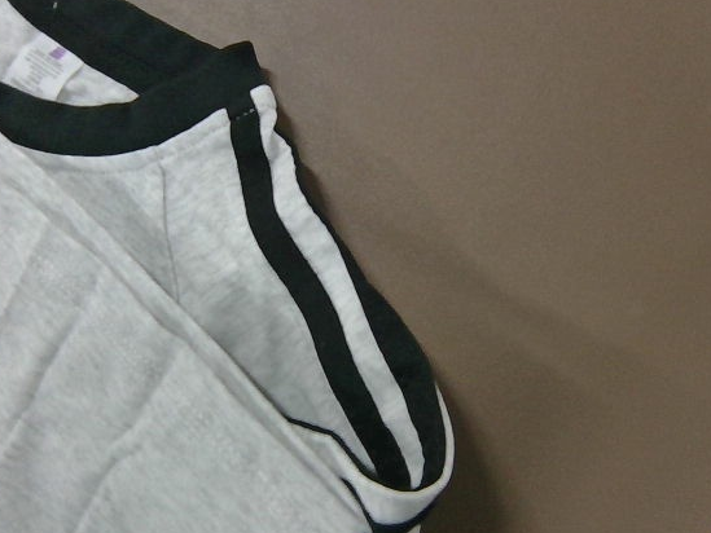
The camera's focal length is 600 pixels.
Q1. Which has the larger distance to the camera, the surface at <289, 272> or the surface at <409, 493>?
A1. the surface at <289, 272>

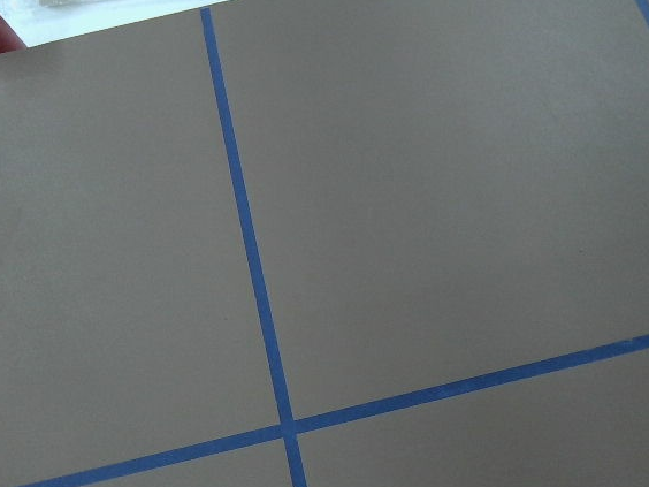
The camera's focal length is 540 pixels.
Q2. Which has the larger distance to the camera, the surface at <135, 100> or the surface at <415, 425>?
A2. the surface at <135, 100>

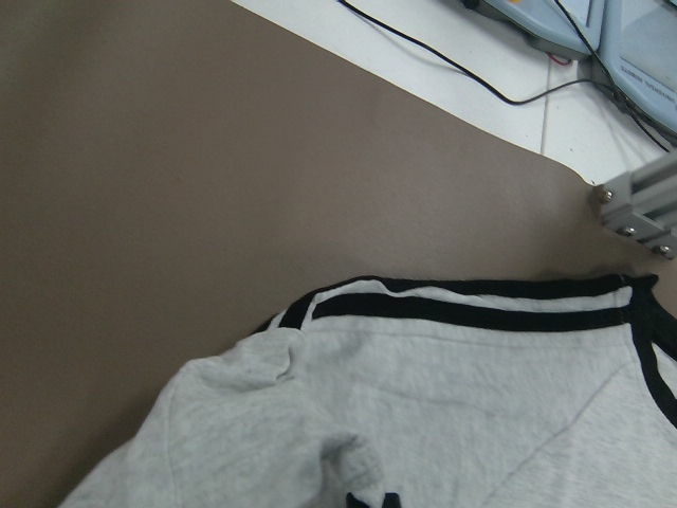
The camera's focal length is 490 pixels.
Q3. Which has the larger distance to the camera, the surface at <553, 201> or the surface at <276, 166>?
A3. the surface at <553, 201>

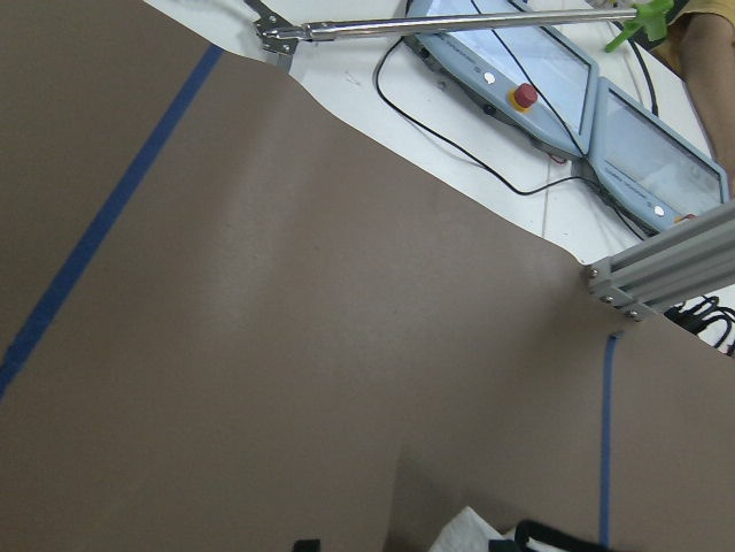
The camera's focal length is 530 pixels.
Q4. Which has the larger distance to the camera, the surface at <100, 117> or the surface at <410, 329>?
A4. the surface at <410, 329>

